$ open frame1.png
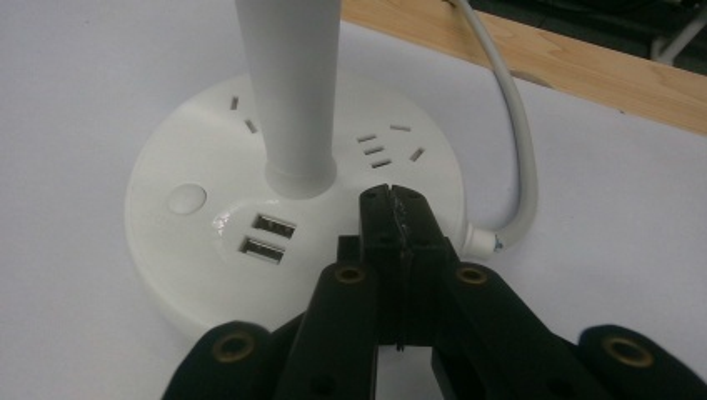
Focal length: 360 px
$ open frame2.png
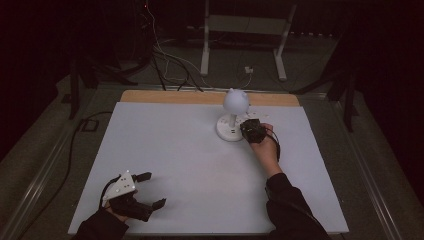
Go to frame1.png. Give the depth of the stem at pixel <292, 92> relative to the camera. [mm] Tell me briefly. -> Measured from the camera, the stem at pixel <292, 92> is 86 millimeters away.
